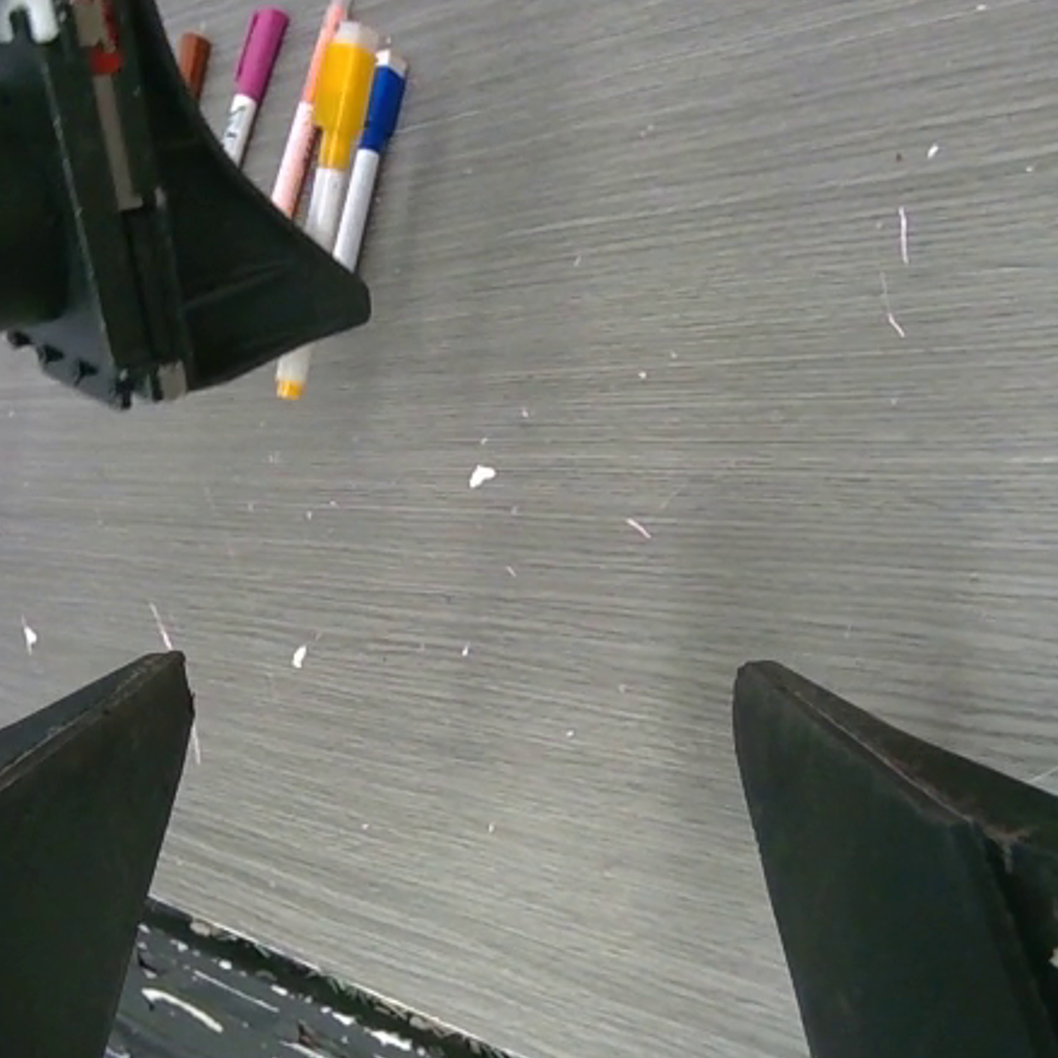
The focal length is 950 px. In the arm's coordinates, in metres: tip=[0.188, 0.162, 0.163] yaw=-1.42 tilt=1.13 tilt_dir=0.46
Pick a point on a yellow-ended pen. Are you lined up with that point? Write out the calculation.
Yellow-ended pen: at (343, 90)
Spot straight below the gripper: (760, 698)
Gap right in the image ~ -0.147 m
Gap up in the image ~ 0.244 m
Image right, in the arm's axes = (cos(yaw), sin(yaw)) = (cos(-1.42), sin(-1.42)) = (0.150, -0.989)
Image up, in the arm's axes = (-sin(yaw), cos(yaw)) = (0.989, 0.150)
Move = gap right * image right + gap up * image up = -0.147 * (0.150, -0.989) + 0.244 * (0.989, 0.150) = (0.219, 0.182) m
Target = tip + move = (0.188, 0.162) + (0.219, 0.182) = (0.407, 0.344) m
Distance to move = sqrt(0.219**2 + 0.182**2) = 0.285 m
Lined up (within 0.02 m)? 0.285 >= 0.02, so no
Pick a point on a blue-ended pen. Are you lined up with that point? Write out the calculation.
Blue-ended pen: at (391, 78)
Spot straight below the gripper: (760, 698)
Gap right in the image ~ -0.128 m
Gap up in the image ~ 0.246 m
Image right, in the arm's axes = (cos(yaw), sin(yaw)) = (cos(-1.42), sin(-1.42)) = (0.150, -0.989)
Image up, in the arm's axes = (-sin(yaw), cos(yaw)) = (0.989, 0.150)
Move = gap right * image right + gap up * image up = -0.128 * (0.150, -0.989) + 0.246 * (0.989, 0.150) = (0.224, 0.163) m
Target = tip + move = (0.188, 0.162) + (0.224, 0.163) = (0.412, 0.325) m
Distance to move = sqrt(0.224**2 + 0.163**2) = 0.277 m
Lined up (within 0.02 m)? 0.277 >= 0.02, so no
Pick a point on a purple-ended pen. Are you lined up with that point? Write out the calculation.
Purple-ended pen: at (268, 25)
Spot straight below the gripper: (760, 698)
Gap right in the image ~ -0.199 m
Gap up in the image ~ 0.301 m
Image right, in the arm's axes = (cos(yaw), sin(yaw)) = (cos(-1.42), sin(-1.42)) = (0.150, -0.989)
Image up, in the arm's axes = (-sin(yaw), cos(yaw)) = (0.989, 0.150)
Move = gap right * image right + gap up * image up = -0.199 * (0.150, -0.989) + 0.301 * (0.989, 0.150) = (0.268, 0.242) m
Target = tip + move = (0.188, 0.162) + (0.268, 0.242) = (0.456, 0.404) m
Distance to move = sqrt(0.268**2 + 0.242**2) = 0.361 m
Lined up (within 0.02 m)? 0.361 >= 0.02, so no
